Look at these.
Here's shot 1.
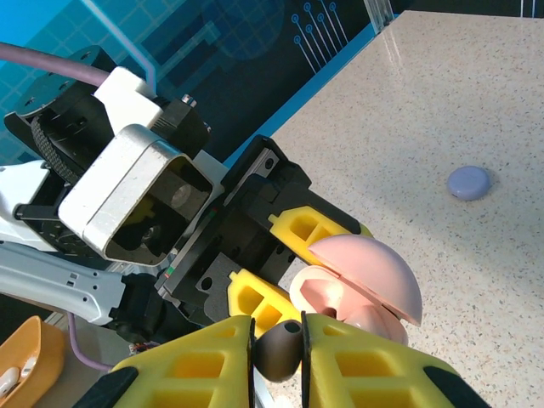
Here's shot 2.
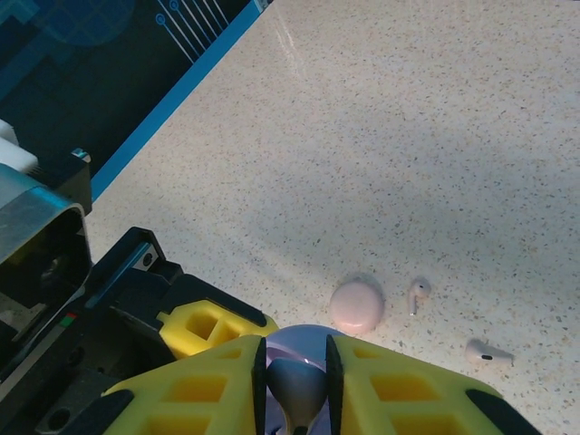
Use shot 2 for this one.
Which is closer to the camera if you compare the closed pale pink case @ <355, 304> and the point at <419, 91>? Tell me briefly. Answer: the closed pale pink case @ <355, 304>
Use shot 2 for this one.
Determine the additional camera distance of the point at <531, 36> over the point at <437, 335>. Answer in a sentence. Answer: Depth difference is 106mm.
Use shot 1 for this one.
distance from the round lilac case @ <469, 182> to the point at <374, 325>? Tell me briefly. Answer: Straight line: 389mm.
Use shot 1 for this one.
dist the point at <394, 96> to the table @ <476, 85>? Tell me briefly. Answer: About 133mm, straight-line.
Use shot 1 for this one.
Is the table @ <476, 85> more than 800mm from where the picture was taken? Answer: no
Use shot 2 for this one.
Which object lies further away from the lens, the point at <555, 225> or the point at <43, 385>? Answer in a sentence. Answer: The point at <555, 225> is further.
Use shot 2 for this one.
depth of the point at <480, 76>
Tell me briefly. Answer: 413mm or so.
